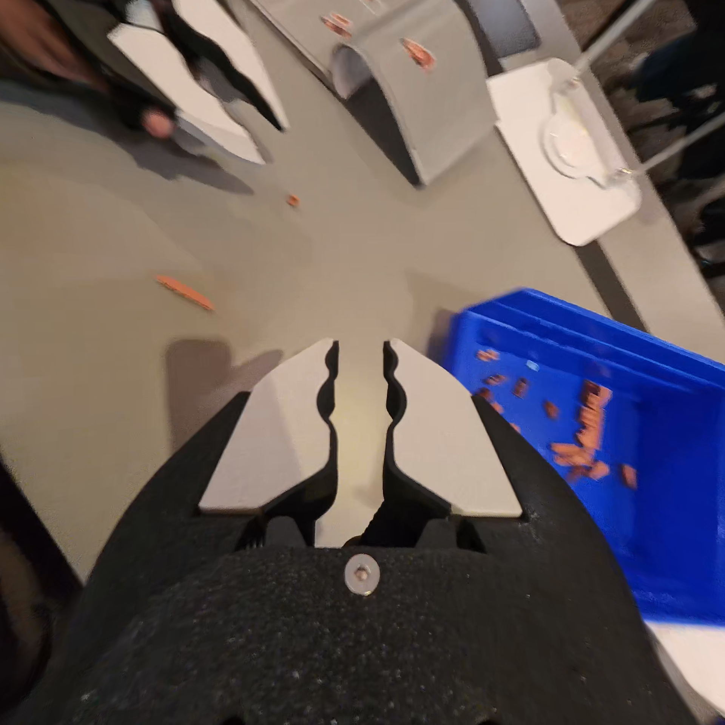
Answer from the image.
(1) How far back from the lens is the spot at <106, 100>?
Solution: 25.5 cm.
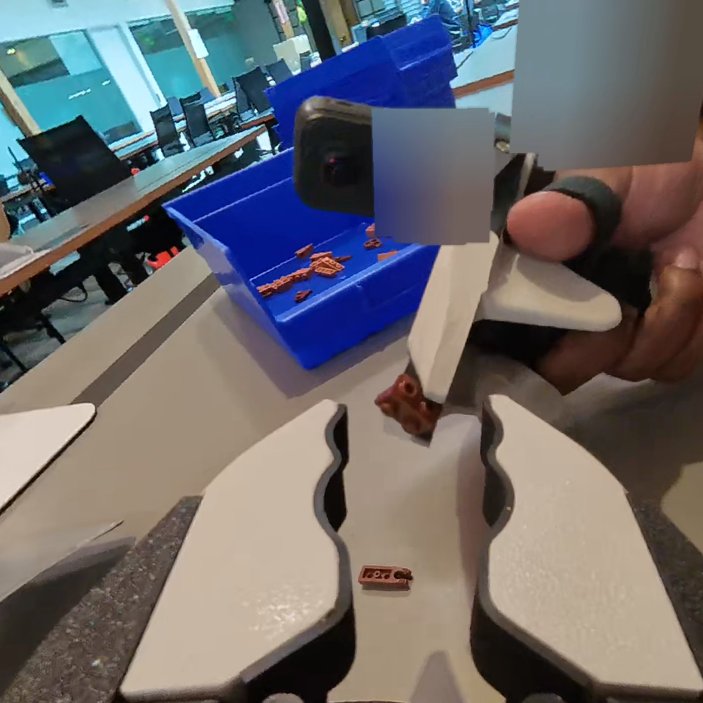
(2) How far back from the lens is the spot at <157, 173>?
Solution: 295.9 cm.
